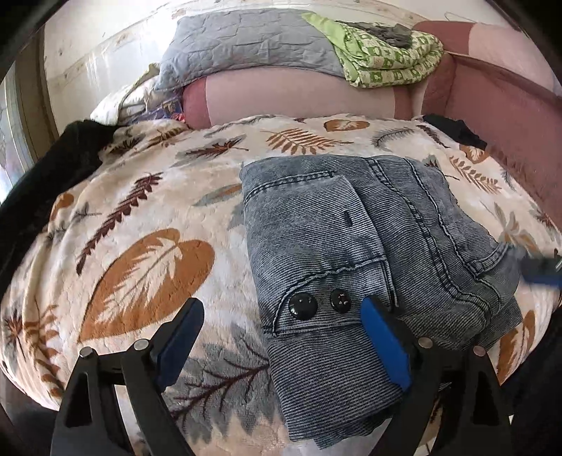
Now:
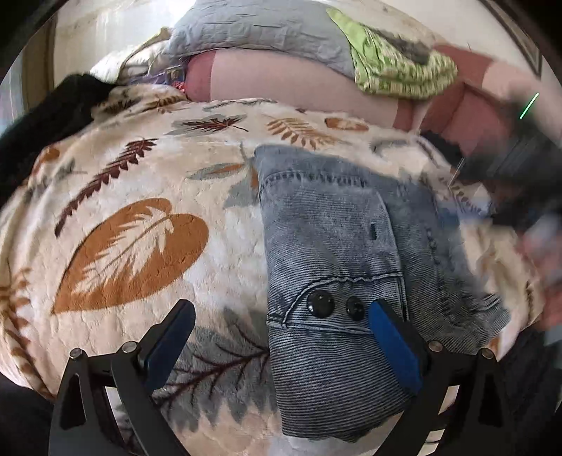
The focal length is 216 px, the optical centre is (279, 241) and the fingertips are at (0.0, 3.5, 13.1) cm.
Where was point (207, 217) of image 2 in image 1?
[213, 240]
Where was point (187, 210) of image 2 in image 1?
[193, 236]
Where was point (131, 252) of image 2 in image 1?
[145, 281]
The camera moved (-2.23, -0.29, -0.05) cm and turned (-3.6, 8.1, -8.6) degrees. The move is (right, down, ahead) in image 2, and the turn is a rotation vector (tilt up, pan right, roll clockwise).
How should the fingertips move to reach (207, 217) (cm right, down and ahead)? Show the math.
Match in image 1: (213, 240)
Lens distortion: small
Without the rotation = (213, 240) rotated by (3.6, -8.1, 8.6) degrees = (180, 213)
Parallax in x = 180 - 207 = -27 px
Pixels from centre = 180 - 279 = -99 px
Depth = (focal length * move right - pixels from centre * move ahead) / parallax = (216 * (-2.23) - (-99) * (-0.05)) / (-27) = (-481.68 - 4.95) / (-27) = -486.63 / (-27) = 18.0 cm
Right of the camera ~ -6.3 cm
Down from the camera ~ -2.1 cm
From the fingertips = (right, down, depth) - fingertips = (-6.3, -2.1, 18.0) - (0.0, 3.5, 13.1) = (-6.3, -5.6, 4.9) cm
Would closing now pinch that exact spot? no
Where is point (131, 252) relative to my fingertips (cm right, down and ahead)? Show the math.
Match in image 1: (145, 281)
Lens distortion: large, but it mostly cancels out here
Without the rotation = (145, 281) rotated by (3.6, -8.1, 8.6) degrees = (95, 246)
Parallax in x = 95 - 131 = -36 px
Pixels from centre = 95 - 279 = -184 px
Depth = (focal length * move right - pixels from centre * move ahead) / parallax = (216 * (-2.23) - (-184) * (-0.05)) / (-36) = (-481.68 - 9.2) / (-36) = -490.88 / (-36) = 13.6 cm
Right of the camera ~ -11.2 cm
Down from the camera ~ 0.9 cm
From the fingertips = (right, down, depth) - fingertips = (-11.2, 0.9, 13.6) - (0.0, 3.5, 13.1) = (-11.2, -2.6, 0.5) cm
Would closing now pinch that exact spot? no
